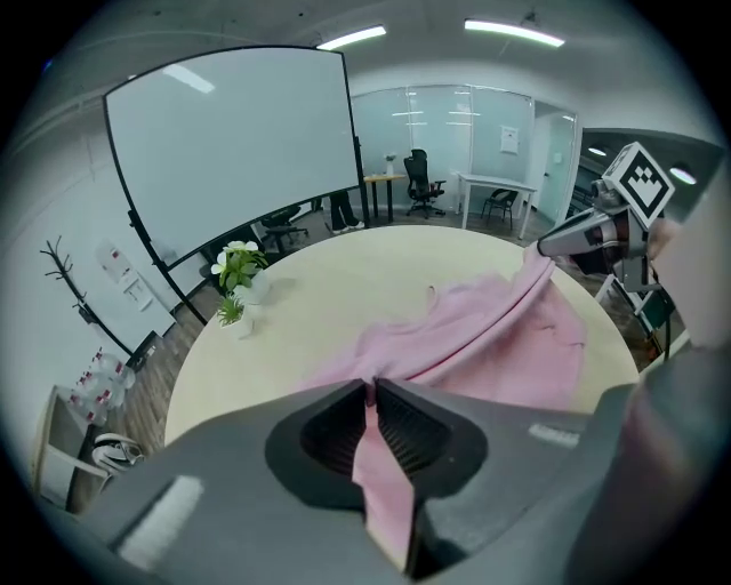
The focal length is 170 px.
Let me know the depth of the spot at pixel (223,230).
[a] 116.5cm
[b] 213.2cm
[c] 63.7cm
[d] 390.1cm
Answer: [c]
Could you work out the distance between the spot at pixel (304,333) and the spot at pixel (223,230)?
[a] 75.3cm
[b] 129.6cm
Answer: [a]
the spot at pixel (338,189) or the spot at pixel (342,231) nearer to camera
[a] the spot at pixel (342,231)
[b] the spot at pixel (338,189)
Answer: [b]
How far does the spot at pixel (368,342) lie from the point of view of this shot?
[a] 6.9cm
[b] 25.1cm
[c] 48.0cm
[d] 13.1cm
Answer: [b]
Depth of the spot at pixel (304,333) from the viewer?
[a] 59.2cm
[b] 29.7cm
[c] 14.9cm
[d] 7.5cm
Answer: [b]
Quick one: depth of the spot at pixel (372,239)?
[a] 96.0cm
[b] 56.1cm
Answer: [b]
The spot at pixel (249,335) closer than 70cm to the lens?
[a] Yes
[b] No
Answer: [a]
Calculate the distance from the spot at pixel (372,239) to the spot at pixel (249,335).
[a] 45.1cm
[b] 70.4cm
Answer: [a]
